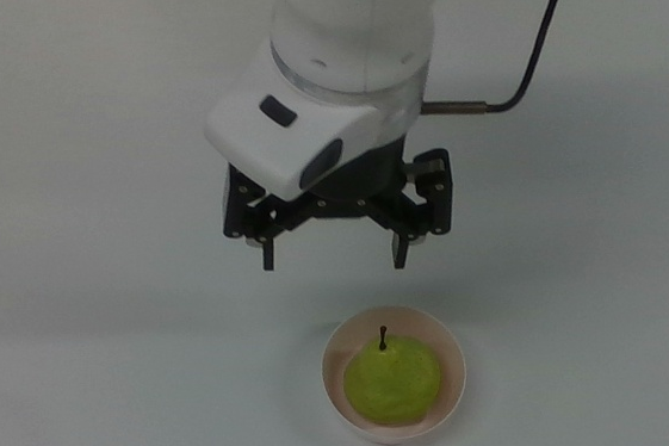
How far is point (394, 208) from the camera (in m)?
0.701
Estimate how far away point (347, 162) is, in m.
0.606
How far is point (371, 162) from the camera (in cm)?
61.0
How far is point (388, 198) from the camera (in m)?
0.680
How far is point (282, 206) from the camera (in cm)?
69.7
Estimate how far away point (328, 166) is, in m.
0.571
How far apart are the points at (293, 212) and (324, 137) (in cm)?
13.4
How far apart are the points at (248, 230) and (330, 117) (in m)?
0.172
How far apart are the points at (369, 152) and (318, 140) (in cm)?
5.9
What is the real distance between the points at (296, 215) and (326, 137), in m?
0.134
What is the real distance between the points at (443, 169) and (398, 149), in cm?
5.9
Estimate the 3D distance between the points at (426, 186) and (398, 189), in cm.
2.0
